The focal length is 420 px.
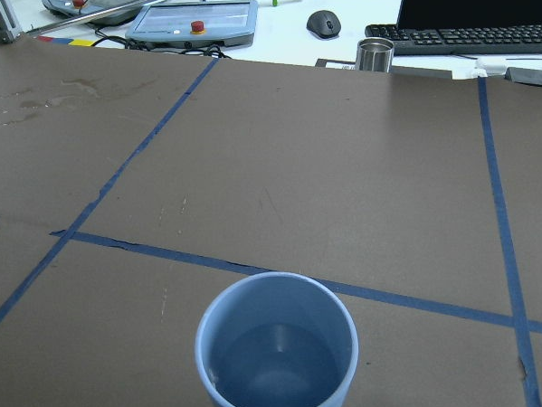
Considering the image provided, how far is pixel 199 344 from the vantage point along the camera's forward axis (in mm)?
200

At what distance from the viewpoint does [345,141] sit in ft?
1.643

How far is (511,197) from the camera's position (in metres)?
0.421

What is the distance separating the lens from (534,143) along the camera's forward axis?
1.602 feet

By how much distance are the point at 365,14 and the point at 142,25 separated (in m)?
0.560

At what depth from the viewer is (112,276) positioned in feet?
1.186

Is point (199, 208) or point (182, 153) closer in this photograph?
point (199, 208)

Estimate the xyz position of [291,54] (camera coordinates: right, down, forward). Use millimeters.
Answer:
(46, -329, 926)

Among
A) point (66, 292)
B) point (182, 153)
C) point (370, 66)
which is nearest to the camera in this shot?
point (66, 292)

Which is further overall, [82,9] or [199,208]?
[82,9]

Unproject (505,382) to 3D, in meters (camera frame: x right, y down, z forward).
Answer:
(0.161, 0.123, 0.286)

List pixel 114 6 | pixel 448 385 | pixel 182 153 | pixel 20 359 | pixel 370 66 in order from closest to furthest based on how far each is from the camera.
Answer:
pixel 448 385
pixel 20 359
pixel 182 153
pixel 370 66
pixel 114 6

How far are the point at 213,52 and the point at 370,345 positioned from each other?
2.589 feet

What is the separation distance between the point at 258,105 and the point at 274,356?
14.86 inches

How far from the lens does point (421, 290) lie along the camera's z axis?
342mm

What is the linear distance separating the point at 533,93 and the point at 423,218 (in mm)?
317

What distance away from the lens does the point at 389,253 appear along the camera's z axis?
1.221 feet

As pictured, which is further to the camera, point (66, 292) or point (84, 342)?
point (66, 292)

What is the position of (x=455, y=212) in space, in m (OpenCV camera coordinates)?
(0.180, 0.009, 0.407)

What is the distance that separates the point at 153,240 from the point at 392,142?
295mm

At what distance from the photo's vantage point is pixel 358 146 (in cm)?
49.4

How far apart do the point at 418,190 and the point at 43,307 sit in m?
0.364

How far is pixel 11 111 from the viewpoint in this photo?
0.574m
